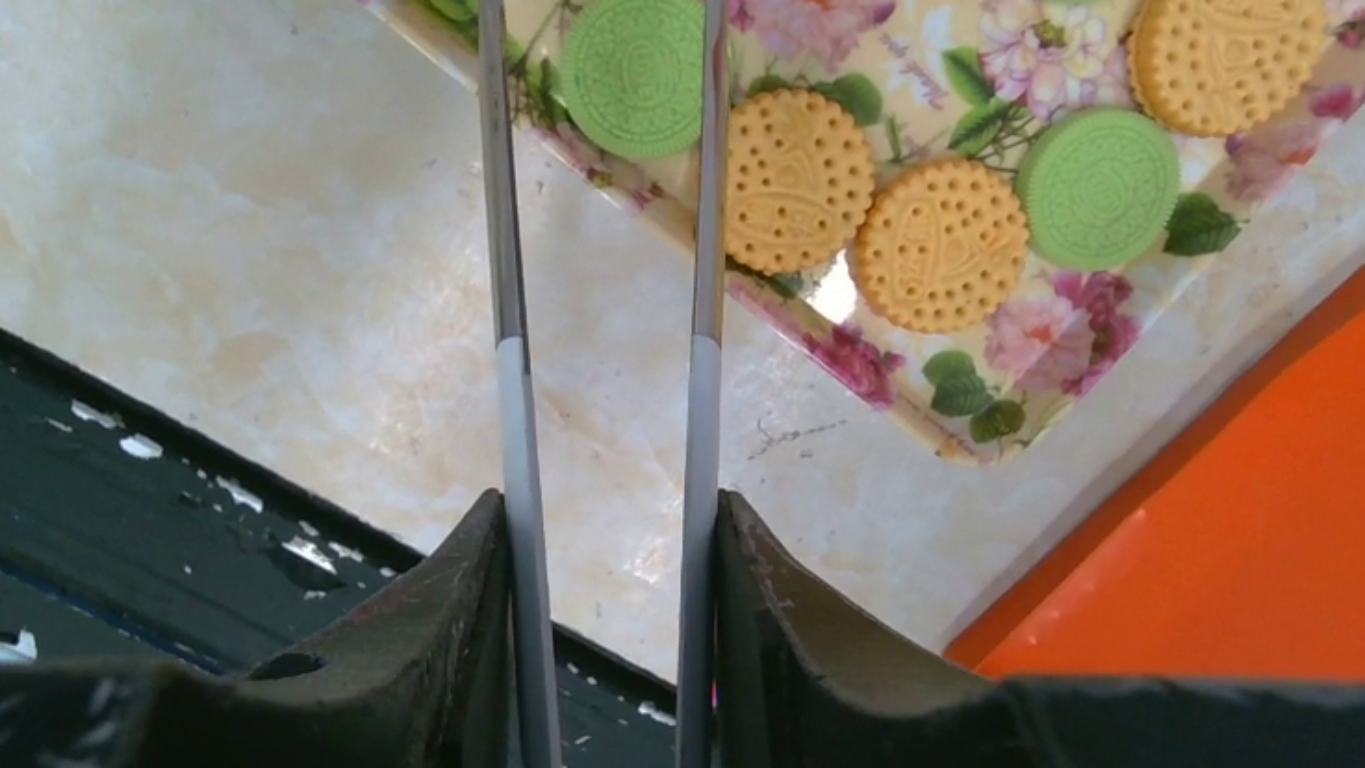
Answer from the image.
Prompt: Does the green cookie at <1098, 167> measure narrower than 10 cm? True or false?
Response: true

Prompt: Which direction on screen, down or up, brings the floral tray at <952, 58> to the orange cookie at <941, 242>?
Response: down

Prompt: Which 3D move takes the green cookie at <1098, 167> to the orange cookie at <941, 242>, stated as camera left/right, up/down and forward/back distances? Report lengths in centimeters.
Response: left 4.3, down 2.0 and forward 0.2

